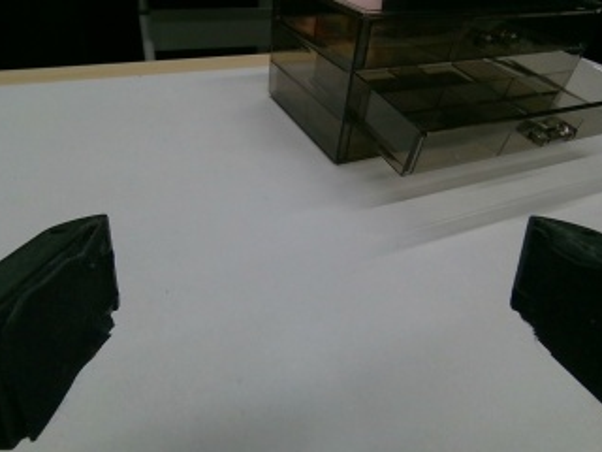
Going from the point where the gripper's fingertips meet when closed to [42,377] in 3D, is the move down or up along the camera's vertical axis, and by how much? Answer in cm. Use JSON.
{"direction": "down", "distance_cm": 1.7}

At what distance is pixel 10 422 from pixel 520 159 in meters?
0.374

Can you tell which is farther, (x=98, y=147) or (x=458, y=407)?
(x=98, y=147)

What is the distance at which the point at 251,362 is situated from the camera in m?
0.178

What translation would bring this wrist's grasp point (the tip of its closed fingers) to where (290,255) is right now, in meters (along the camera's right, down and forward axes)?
(-0.012, 0.009, 0.117)

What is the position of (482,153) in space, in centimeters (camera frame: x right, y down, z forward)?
(11.5, -4.6, 26.3)

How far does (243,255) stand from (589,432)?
0.175m

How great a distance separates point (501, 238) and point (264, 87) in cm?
26.4

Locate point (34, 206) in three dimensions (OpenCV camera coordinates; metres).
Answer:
(-0.161, -0.012, 0.240)

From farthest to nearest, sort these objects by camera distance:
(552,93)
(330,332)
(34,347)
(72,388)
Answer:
(552,93)
(330,332)
(72,388)
(34,347)

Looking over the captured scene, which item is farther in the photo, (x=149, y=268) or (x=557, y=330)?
(x=149, y=268)

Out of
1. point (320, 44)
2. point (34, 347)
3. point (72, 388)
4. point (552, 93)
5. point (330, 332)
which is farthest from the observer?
point (552, 93)

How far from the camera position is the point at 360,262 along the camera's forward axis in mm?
232

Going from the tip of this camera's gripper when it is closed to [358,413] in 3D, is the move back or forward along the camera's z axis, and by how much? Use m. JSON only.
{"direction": "forward", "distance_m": 0.053}

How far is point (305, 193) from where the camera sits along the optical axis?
278mm

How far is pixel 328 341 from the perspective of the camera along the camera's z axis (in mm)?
190

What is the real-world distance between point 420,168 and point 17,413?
0.748 feet

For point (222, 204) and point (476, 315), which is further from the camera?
point (222, 204)

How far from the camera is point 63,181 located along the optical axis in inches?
10.28

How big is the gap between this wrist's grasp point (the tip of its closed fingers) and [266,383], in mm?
85

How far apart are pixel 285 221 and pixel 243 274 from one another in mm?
50

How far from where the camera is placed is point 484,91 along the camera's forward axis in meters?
0.331

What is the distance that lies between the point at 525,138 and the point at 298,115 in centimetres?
17.3

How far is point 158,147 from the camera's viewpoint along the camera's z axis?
30.3 cm

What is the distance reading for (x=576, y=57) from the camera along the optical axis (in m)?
0.353

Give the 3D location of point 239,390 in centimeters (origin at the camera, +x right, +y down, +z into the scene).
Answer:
(-2.5, 6.8, 16.8)

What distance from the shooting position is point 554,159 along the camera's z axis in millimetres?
352
